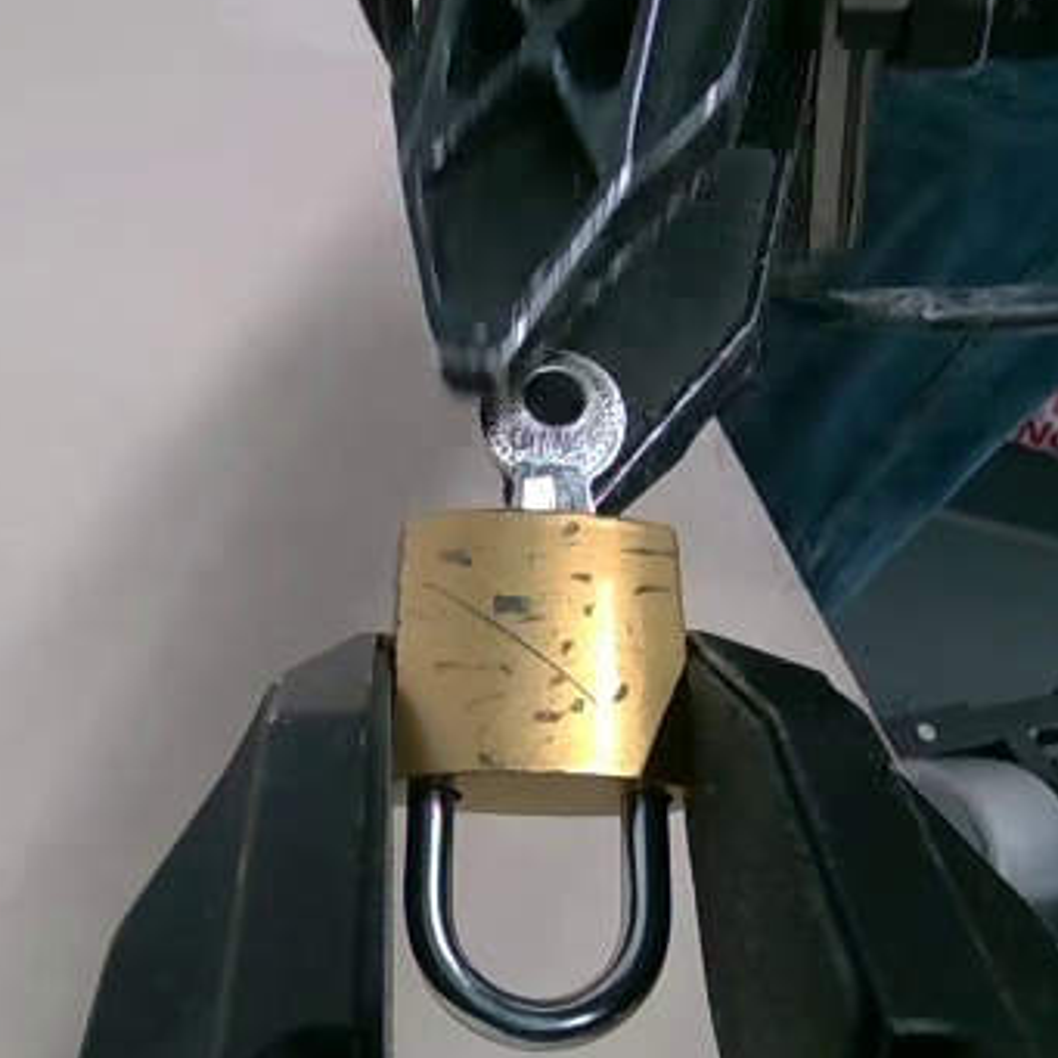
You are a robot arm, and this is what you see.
need width of the brass padlock at pixel [535, 646]
Options: 38 millimetres | 23 millimetres
-> 23 millimetres
